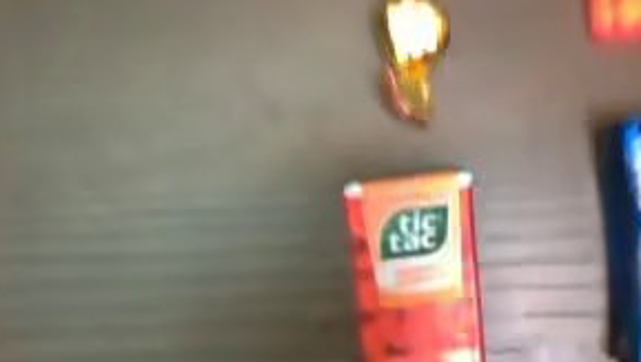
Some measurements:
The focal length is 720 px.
The orange candy box at (x=413, y=280) has a depth from the camera of 210 millimetres.
The direct distance between pixel (x=276, y=161) and the orange candy box at (x=413, y=280) works out to 56 millimetres.
The estimated distance from pixel (x=54, y=178) to pixel (x=400, y=303) is 109 millimetres.
Pixel (x=597, y=340) is at a depth of 222 millimetres.
The camera sees pixel (x=442, y=265) at a depth of 209 millimetres.
The camera is separated from pixel (x=276, y=161) by 226 millimetres.
